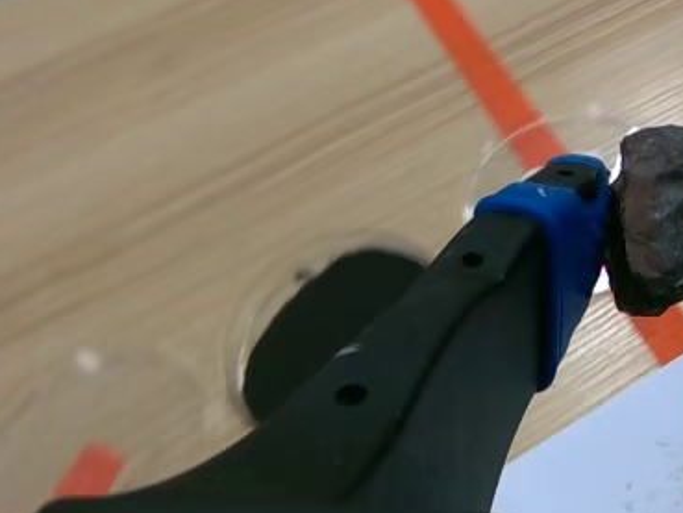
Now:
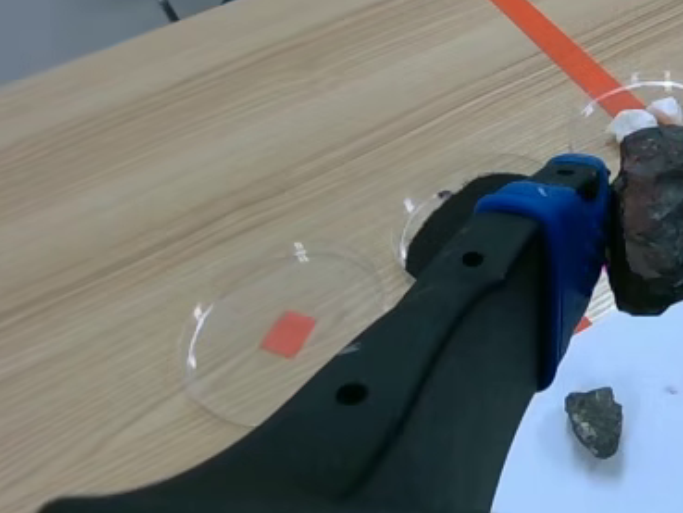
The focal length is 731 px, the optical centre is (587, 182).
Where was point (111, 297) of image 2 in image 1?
out of view
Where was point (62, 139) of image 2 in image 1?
out of view
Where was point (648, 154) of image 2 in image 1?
moved
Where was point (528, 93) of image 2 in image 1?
[424, 124]
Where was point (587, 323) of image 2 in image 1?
hidden
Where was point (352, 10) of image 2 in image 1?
out of view
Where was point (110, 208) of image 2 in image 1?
out of view
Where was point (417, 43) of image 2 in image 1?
[297, 39]
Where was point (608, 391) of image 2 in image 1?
out of view
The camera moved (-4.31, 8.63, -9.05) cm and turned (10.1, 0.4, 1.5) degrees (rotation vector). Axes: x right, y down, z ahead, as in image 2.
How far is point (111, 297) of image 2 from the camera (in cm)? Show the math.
Same point in image 1: out of view, so can't triangulate
Estimated depth ≈ 34.7 cm
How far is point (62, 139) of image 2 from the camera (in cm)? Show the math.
Same point in image 1: out of view, so can't triangulate
Estimated depth ≈ 43.0 cm
